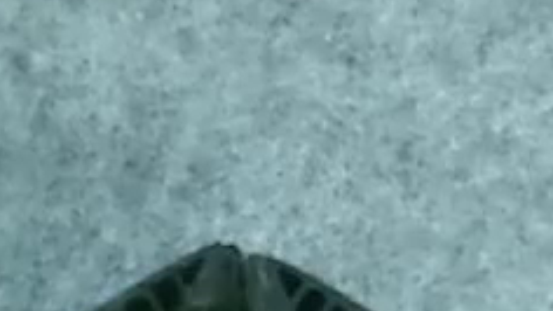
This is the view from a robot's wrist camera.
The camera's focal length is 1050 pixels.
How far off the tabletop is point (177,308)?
0.8 in.
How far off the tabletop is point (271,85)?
0.0 in.
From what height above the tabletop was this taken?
5.4 in.
